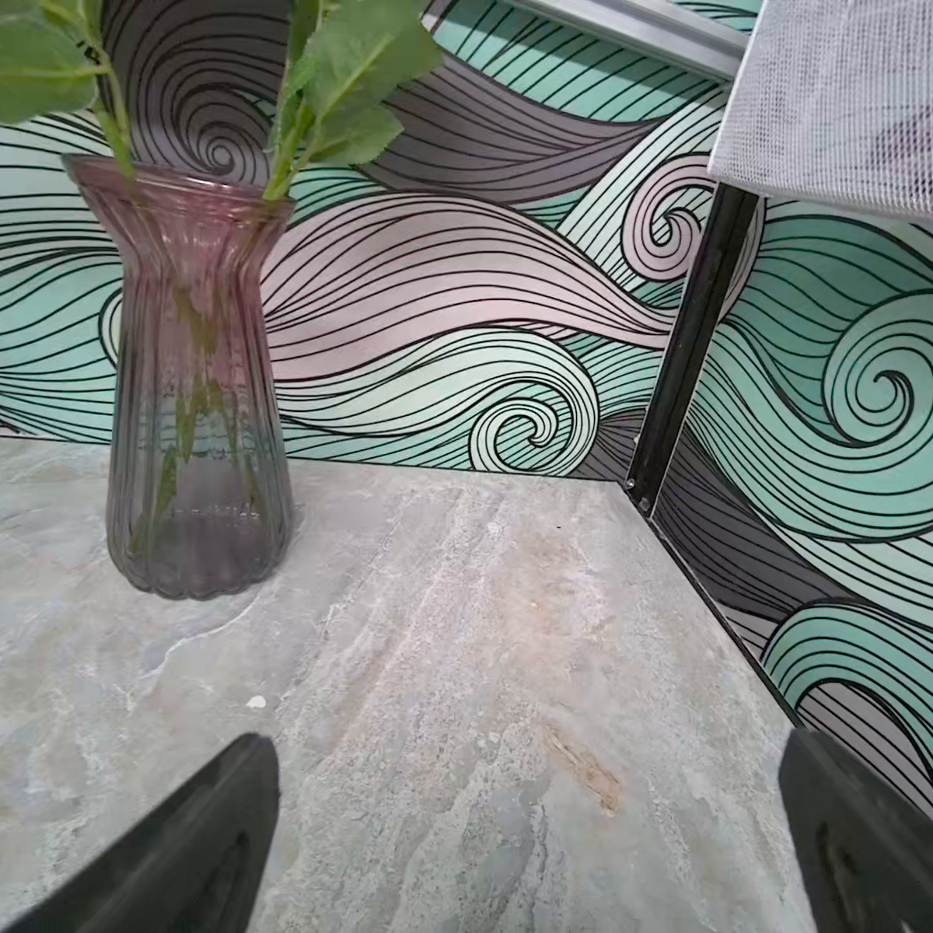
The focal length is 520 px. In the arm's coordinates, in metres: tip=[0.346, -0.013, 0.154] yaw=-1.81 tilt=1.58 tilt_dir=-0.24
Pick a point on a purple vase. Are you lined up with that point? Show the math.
Purple vase: at (196, 494)
Spot straight below the gripper: below the image
Gap right in the image: about -0.172 m
Gap up in the image: about 0.196 m
Image right, in the arm's axes = (cos(yaw), sin(yaw)) = (cos(-1.81), sin(-1.81)) = (-0.237, -0.972)
Image up, in the arm's axes = (-sin(yaw), cos(yaw)) = (0.972, -0.237)
Move = gap right * image right + gap up * image up = -0.172 * (-0.237, -0.972) + 0.196 * (0.972, -0.237) = (0.231, 0.121) m
New position = tip + move = (0.346, -0.013) + (0.231, 0.121) = (0.577, 0.108) m
Distance to move = sqrt(0.231^2 + 0.121^2) = 0.261 m
Lined up (within 0.02 m)? 0.261 >= 0.02, so no
